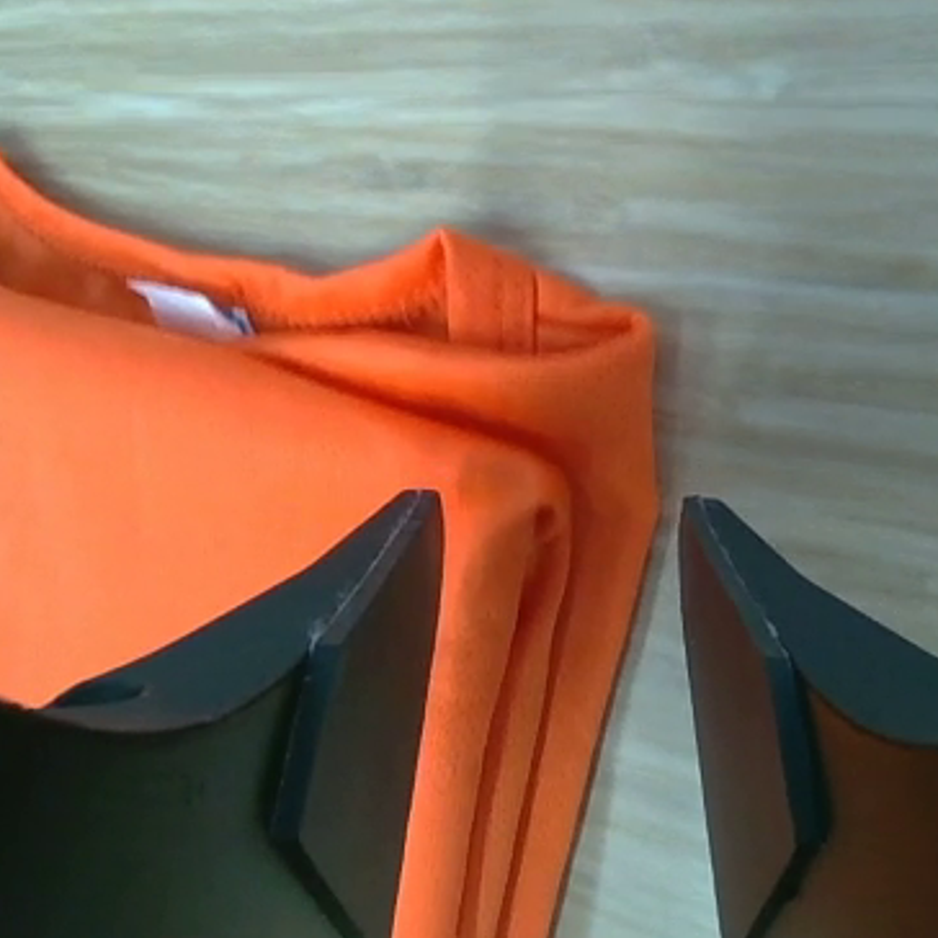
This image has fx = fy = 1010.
Sideways adjustment for the orange t-shirt seen at (16, 483)?
111 mm left

In the direction the fingers point, how far is the white tag seen at (176, 307) ahead of the jaws?
About 56 mm

Looking at the image, is the white tag seen at (176, 307) situated on the gripper's left or right?
Left

